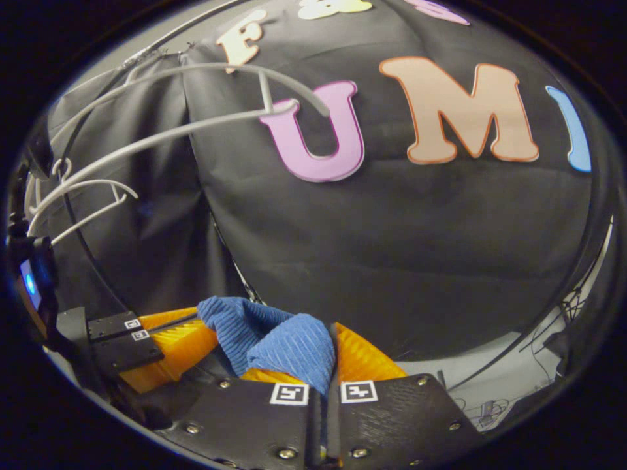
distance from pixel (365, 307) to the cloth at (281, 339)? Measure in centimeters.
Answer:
Roughly 66.6cm.
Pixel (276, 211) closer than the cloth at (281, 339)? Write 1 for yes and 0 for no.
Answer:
0
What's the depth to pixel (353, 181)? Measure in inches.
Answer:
19.7in.
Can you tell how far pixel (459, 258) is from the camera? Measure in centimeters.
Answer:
46.7cm from the camera.
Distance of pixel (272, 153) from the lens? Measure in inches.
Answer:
Roughly 21.5in.
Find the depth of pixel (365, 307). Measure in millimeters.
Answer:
Its depth is about 695mm.
